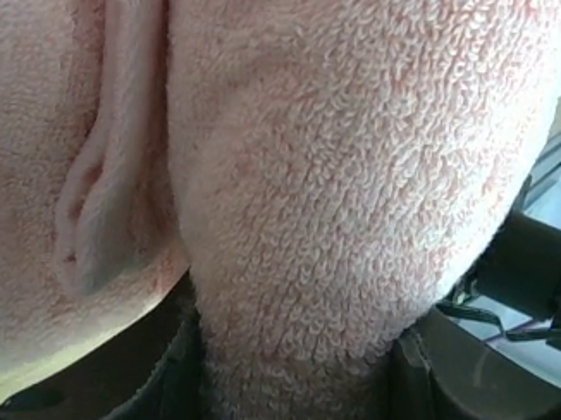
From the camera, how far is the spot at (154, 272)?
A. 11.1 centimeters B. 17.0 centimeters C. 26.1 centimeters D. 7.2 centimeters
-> B
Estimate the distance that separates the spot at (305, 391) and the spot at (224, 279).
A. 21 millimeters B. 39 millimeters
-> A
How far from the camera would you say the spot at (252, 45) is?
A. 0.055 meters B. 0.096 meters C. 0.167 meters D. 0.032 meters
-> B
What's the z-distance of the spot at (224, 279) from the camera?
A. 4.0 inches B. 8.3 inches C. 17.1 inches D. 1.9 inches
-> A
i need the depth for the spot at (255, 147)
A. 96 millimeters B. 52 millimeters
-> A
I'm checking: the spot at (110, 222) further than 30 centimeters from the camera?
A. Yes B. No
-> B
